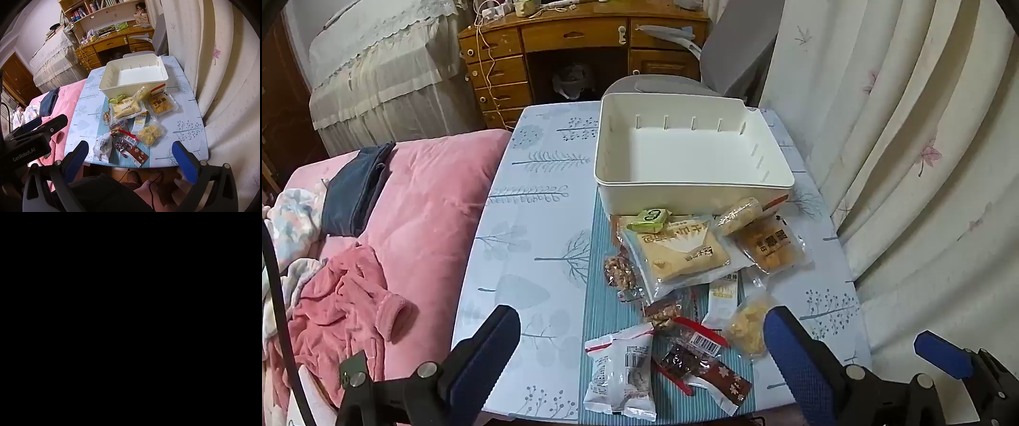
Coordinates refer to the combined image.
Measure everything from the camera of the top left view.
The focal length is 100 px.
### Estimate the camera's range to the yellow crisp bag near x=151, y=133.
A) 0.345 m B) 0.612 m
A)

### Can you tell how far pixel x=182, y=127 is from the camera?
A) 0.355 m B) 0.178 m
A)

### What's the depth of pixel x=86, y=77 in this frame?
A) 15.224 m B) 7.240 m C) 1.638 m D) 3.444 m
C)

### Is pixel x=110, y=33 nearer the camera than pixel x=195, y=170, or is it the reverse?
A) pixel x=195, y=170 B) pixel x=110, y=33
A)

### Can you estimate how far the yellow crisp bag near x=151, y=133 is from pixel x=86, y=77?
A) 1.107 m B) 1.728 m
B)

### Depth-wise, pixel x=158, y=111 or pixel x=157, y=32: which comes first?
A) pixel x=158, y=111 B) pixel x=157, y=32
A)

